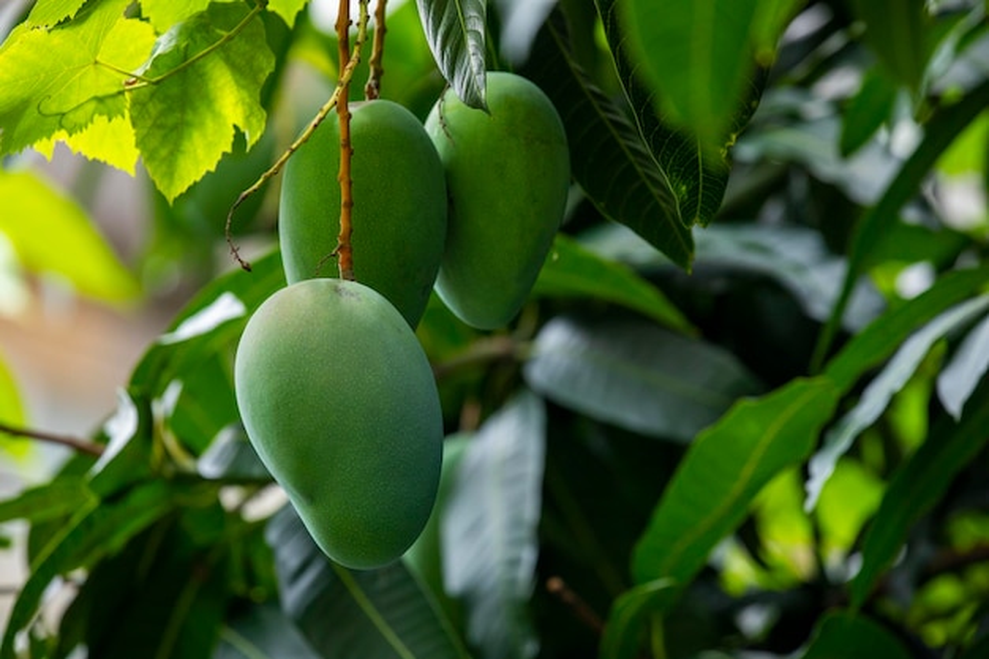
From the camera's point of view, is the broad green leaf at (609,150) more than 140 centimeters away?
No.

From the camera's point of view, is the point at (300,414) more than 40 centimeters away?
Yes.

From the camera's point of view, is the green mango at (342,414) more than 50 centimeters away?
Yes.

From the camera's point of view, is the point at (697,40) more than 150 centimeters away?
No.

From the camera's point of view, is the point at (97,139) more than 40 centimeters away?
Yes.

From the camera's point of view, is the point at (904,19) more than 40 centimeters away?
Yes.

